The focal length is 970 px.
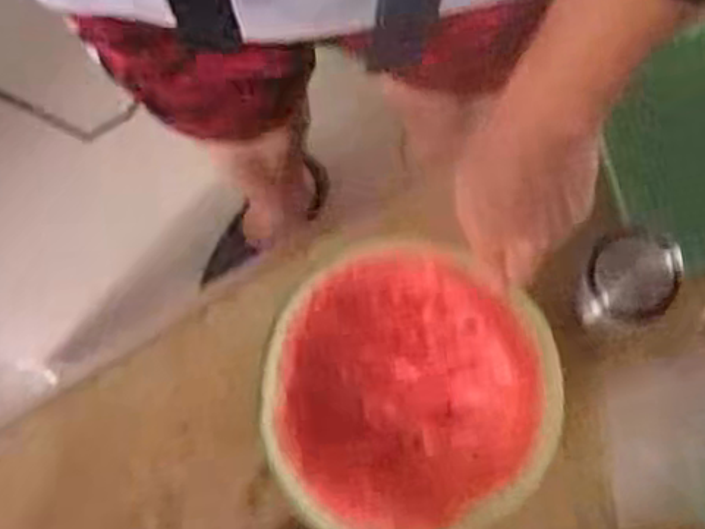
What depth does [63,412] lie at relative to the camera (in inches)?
33.95

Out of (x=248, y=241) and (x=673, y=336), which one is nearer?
(x=673, y=336)

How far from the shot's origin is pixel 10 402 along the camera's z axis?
123.3 centimetres

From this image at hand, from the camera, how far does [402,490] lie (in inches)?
26.44

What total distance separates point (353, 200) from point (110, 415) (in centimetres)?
53.3

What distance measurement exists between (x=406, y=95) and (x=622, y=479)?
58.3 centimetres

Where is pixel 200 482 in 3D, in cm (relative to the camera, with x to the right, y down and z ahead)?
(-11.8, 17.5, 83.4)

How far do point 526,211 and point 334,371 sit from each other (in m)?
0.186

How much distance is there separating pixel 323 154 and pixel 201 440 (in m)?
0.561

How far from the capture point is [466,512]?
66.0cm

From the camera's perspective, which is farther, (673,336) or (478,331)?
(673,336)

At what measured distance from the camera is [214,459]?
83.8 centimetres

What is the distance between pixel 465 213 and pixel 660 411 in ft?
0.877

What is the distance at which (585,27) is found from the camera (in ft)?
1.732

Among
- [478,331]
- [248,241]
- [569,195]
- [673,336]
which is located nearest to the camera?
[569,195]

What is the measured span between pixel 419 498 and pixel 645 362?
0.226 metres

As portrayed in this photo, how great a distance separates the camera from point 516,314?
66.3cm

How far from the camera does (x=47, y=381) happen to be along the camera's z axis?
123.6cm

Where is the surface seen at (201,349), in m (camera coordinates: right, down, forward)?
(-0.123, 0.070, 0.864)

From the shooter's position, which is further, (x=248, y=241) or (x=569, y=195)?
(x=248, y=241)

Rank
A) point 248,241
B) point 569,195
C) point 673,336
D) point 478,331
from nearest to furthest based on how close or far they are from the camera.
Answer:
point 569,195, point 478,331, point 673,336, point 248,241

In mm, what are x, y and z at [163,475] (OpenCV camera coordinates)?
(-148, 169, 841)

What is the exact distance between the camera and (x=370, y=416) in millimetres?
683
